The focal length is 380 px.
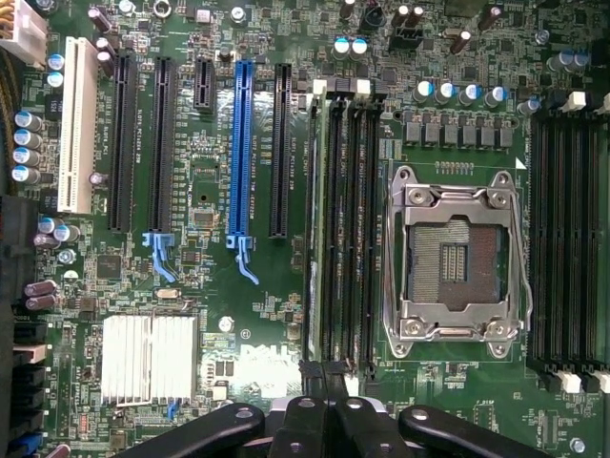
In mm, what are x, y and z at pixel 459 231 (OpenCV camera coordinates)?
(84, -1, 203)

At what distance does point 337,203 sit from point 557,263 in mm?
127

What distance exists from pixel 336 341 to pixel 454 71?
0.533 ft

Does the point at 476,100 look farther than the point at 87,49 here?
Yes

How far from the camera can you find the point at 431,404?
20.3 centimetres

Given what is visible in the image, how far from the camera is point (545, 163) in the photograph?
208mm

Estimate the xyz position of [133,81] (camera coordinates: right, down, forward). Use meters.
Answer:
(-0.089, -0.080, 0.195)

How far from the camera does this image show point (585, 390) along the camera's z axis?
19.3cm

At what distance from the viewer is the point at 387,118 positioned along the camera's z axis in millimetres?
205

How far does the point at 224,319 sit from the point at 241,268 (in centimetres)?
3.2

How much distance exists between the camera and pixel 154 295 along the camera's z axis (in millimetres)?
195

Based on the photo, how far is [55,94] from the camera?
0.625 feet

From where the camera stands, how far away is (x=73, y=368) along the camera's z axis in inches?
7.56

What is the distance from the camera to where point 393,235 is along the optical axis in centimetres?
20.2

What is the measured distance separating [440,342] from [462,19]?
0.180m

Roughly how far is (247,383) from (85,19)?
0.691 feet

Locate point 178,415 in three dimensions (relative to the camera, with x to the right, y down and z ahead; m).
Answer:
(-0.066, 0.095, 0.195)

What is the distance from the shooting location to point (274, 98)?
0.649ft

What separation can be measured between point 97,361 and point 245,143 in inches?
5.37
